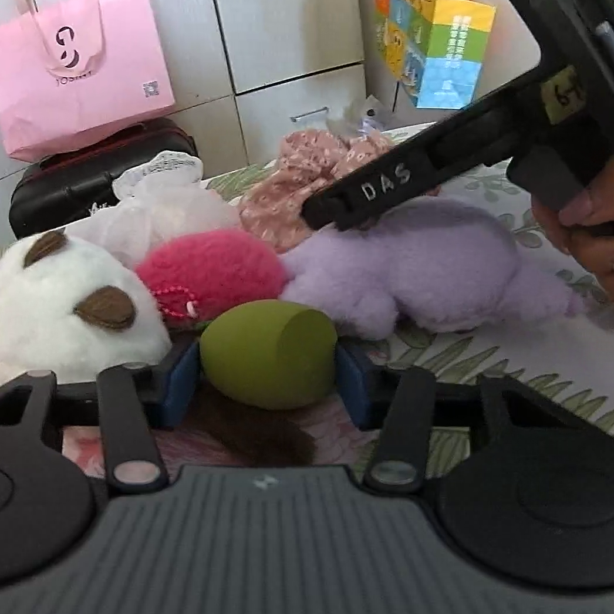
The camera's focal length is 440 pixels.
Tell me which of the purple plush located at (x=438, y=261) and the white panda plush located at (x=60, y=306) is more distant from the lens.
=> the purple plush
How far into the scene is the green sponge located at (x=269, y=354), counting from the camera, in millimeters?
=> about 123 mm
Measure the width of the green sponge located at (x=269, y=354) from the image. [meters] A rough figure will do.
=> about 0.04 m
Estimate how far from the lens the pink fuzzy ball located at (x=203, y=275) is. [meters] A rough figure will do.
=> about 0.17 m
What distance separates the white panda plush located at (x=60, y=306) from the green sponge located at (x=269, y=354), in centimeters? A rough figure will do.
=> about 7 cm
